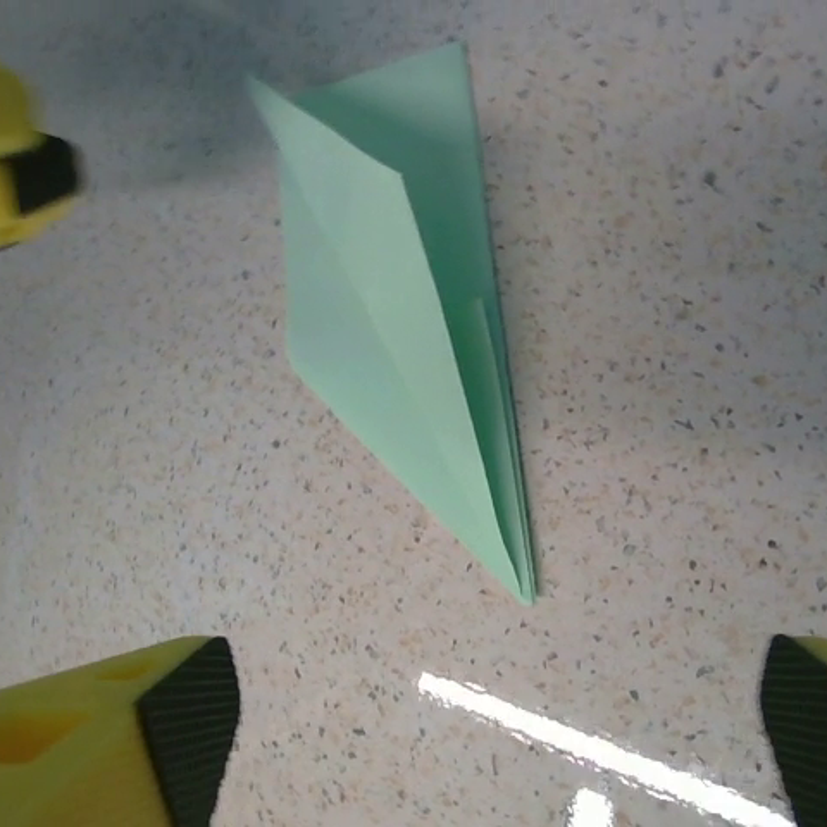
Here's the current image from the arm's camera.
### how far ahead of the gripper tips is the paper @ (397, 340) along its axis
Looks like 15.0 cm.

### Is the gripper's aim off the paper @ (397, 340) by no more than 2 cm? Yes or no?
No

